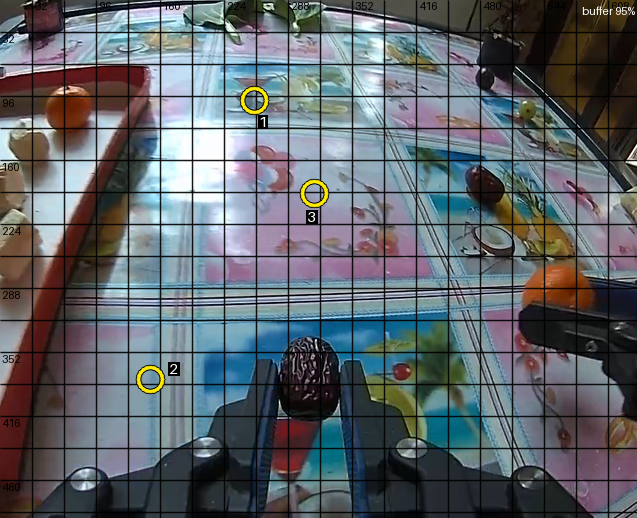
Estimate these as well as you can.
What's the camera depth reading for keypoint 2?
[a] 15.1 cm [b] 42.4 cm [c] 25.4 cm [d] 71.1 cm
a
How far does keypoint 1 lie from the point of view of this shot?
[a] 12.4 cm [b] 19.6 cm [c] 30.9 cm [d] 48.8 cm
c
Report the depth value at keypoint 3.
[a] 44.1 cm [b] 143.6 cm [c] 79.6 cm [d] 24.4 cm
d
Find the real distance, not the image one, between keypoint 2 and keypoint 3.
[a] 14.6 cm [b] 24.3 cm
a
